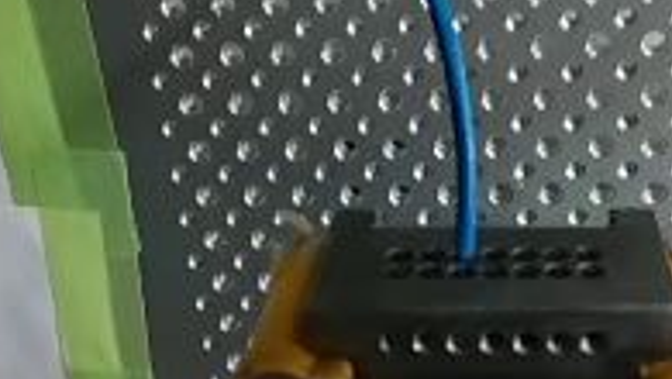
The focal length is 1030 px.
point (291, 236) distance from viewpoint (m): 0.431
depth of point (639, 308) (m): 0.121
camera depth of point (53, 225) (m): 0.456
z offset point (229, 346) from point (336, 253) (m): 0.324
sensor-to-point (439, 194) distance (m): 0.410
